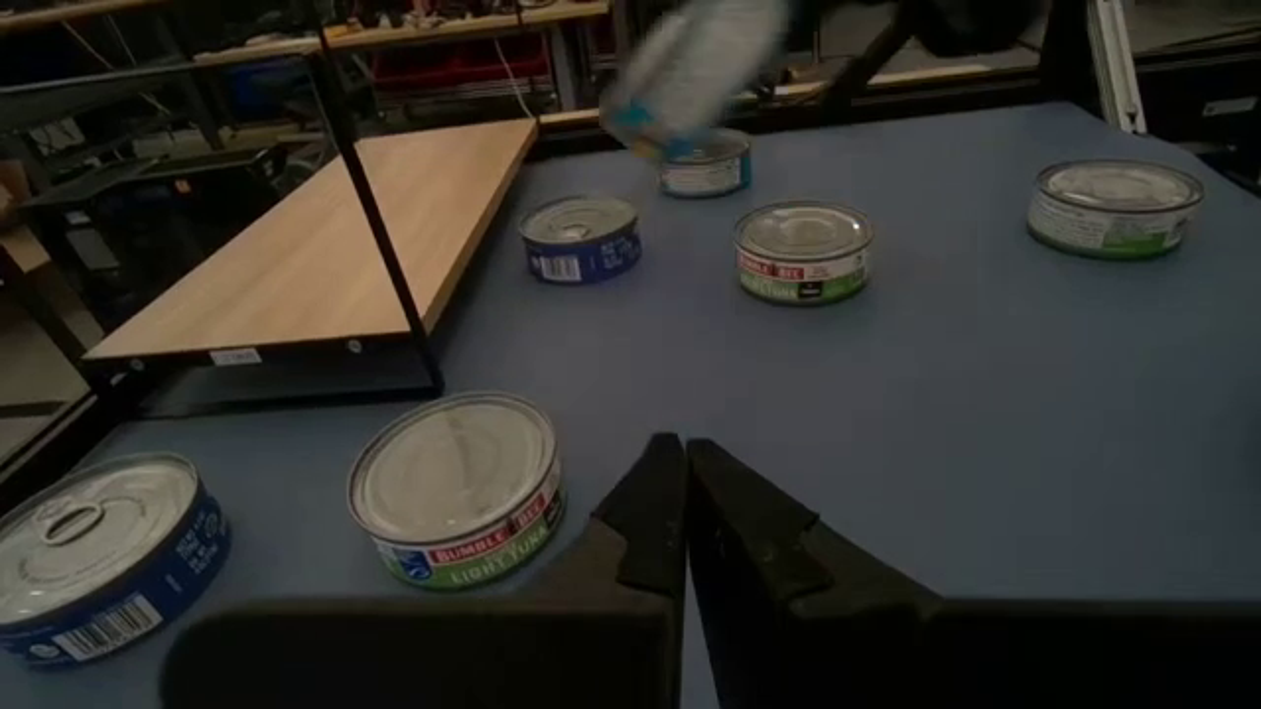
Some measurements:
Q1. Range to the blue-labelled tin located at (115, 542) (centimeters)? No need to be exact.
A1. I'd say 25 cm.

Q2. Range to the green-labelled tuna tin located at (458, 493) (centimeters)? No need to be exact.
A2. I'd say 25 cm.

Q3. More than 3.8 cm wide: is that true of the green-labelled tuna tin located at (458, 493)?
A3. Yes

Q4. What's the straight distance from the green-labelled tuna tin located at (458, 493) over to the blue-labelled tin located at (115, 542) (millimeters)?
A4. ~138 mm

